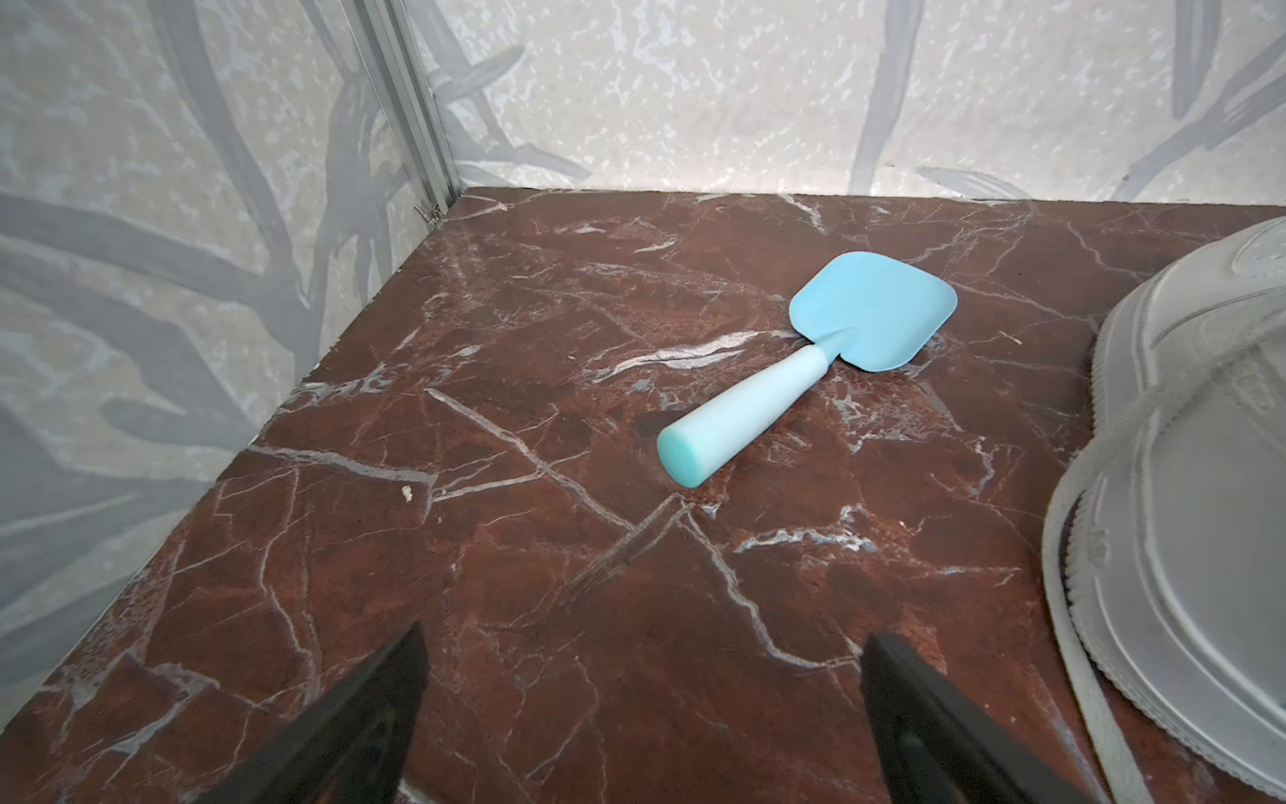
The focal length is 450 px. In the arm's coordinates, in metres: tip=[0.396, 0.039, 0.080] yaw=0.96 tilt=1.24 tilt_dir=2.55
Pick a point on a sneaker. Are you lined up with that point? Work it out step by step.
Sneaker: pixel (1154, 573)
Where the gripper would land if lowered vertically: (647, 736)
Gap right in the image ≈ 0.155 m
Gap up in the image ≈ 0.029 m
Image right, in the arm's axes = (cos(yaw), sin(yaw)) = (cos(0.96), sin(0.96)) = (0.574, 0.819)
Image up, in the arm's axes = (-sin(yaw), cos(yaw)) = (-0.819, 0.574)
Move = gap right × image right + gap up × image up = 0.155 × (0.574, 0.819) + 0.029 × (-0.819, 0.574) = (0.065, 0.144) m
Target = tip + move = (0.396, 0.039) + (0.065, 0.144) = (0.461, 0.183) m
Length of the move = √(0.065² + 0.144²) = 0.158 m
Lined up (within 0.02 m)? 0.158 ≥ 0.02, so no
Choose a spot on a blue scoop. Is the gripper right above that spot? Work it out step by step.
Blue scoop: pixel (873, 308)
Where the gripper would land if lowered vertically: (647, 736)
Gap right in the image ≈ 0.131 m
Gap up in the image ≈ 0.181 m
Image right, in the arm's axes = (cos(yaw), sin(yaw)) = (cos(0.96), sin(0.96)) = (0.574, 0.819)
Image up, in the arm's axes = (-sin(yaw), cos(yaw)) = (-0.819, 0.574)
Move = gap right × image right + gap up × image up = 0.131 × (0.574, 0.819) + 0.181 × (-0.819, 0.574) = (-0.073, 0.211) m
Target = tip + move = (0.396, 0.039) + (-0.073, 0.211) = (0.323, 0.250) m
Length of the move = √((-0.073)² + 0.211²) = 0.223 m
Lined up (within 0.02 m)? 0.223 ≥ 0.02, so no
